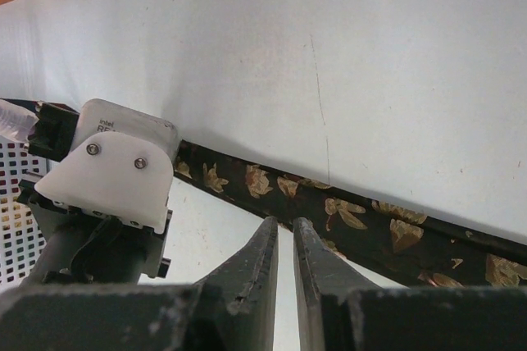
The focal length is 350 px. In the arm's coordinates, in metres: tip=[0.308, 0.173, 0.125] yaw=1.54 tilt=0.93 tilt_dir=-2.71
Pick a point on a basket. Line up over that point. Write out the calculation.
Basket: pixel (3, 241)
Spot straight below the gripper: (368, 195)
Error right in the picture ≈ -0.402 m
Error up in the picture ≈ -0.066 m
Picture right, in the arm's axes = (cos(yaw), sin(yaw)) = (cos(1.54), sin(1.54)) = (0.031, 1.000)
Picture up, in the arm's axes = (-sin(yaw), cos(yaw)) = (-1.000, 0.031)
Move = error right * picture right + error up * picture up = -0.402 * (0.031, 1.000) + (-0.066) * (-1.000, 0.031) = (0.054, -0.404) m
New position = tip + move = (0.308, 0.173) + (0.054, -0.404) = (0.362, -0.231) m
Distance to move = sqrt(0.054^2 + (-0.404)^2) = 0.408 m
Lined up before the move (within 0.02 m)? 0.408 >= 0.02, so no
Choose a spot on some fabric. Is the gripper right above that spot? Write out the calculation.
Fabric: pixel (419, 249)
Spot straight below the gripper: (368, 195)
Error right in the picture ≈ 0.036 m
Error up in the picture ≈ -0.031 m
Picture right, in the arm's axes = (cos(yaw), sin(yaw)) = (cos(1.54), sin(1.54)) = (0.031, 1.000)
Picture up, in the arm's axes = (-sin(yaw), cos(yaw)) = (-1.000, 0.031)
Move = error right * picture right + error up * picture up = 0.036 * (0.031, 1.000) + (-0.031) * (-1.000, 0.031) = (0.032, 0.035) m
New position = tip + move = (0.308, 0.173) + (0.032, 0.035) = (0.340, 0.208) m
Distance to move = sqrt(0.032^2 + 0.035^2) = 0.047 m
Lined up (within 0.02 m)? 0.047 >= 0.02, so no
